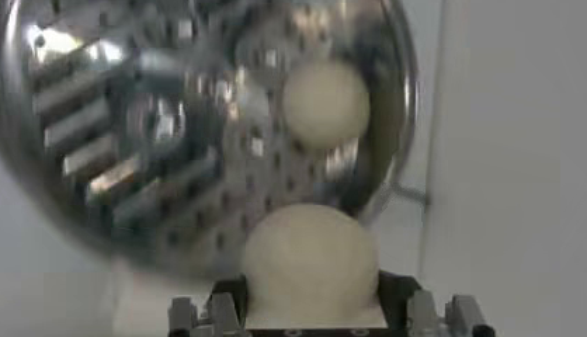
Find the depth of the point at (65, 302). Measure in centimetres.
It's 43 cm away.
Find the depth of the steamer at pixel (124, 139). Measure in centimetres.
It's 33 cm away.
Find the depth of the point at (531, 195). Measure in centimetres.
It's 49 cm away.
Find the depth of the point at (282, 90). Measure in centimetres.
It's 38 cm away.
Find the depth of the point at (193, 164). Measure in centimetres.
It's 35 cm away.
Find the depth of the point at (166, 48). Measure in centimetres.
It's 36 cm away.
